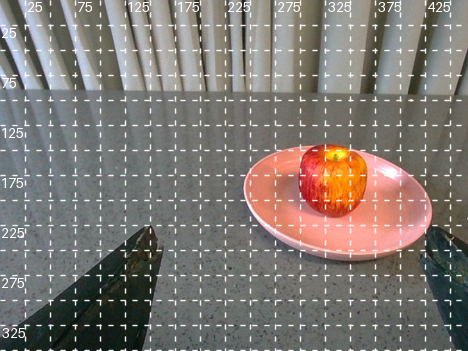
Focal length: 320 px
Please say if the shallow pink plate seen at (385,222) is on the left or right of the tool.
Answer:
Right.
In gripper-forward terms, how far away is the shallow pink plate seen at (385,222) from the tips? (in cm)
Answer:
17.7cm.
